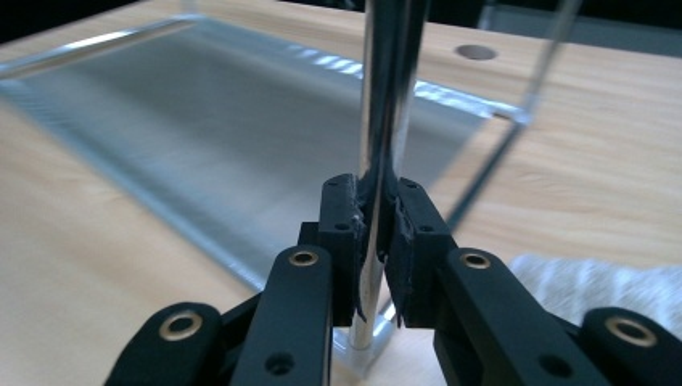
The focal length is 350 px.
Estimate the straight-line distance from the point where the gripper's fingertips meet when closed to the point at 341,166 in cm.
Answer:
15.5

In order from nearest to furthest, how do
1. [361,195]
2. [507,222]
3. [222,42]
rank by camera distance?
[361,195] < [507,222] < [222,42]

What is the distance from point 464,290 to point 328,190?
0.045m

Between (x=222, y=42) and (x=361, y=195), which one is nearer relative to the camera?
(x=361, y=195)

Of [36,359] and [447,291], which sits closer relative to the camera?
[447,291]

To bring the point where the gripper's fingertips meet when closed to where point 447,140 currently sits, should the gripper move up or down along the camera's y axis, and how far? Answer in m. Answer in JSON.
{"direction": "up", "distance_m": 0.050}

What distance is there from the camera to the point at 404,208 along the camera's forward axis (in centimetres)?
8.8

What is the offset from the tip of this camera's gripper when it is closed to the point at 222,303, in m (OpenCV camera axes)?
(-0.070, 0.051, 0.070)

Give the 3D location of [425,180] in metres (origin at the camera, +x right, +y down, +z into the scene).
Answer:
(0.061, -0.009, 0.252)

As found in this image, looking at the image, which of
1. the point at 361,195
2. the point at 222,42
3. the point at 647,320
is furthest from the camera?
the point at 222,42

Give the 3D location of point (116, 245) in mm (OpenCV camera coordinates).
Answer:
(-135, 32, 210)

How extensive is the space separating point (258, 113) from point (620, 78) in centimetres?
38.7

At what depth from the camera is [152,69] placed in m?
0.392

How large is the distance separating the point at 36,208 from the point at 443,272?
27.7 cm

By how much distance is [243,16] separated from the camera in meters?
0.530

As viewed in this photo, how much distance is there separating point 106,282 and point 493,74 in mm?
397

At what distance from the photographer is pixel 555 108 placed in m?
0.329

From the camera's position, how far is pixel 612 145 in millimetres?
285

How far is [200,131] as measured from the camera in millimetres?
300

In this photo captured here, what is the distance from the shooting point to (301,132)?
29.9 centimetres

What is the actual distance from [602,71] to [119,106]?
512 millimetres

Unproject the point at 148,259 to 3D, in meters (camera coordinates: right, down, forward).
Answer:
(-0.112, 0.039, 0.202)

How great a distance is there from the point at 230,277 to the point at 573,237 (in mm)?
207

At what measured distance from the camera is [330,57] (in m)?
0.418

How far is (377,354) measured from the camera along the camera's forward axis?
0.163m

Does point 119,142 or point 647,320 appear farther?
point 119,142

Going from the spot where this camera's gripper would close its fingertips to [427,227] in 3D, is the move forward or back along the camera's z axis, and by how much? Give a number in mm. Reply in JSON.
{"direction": "back", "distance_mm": 33}
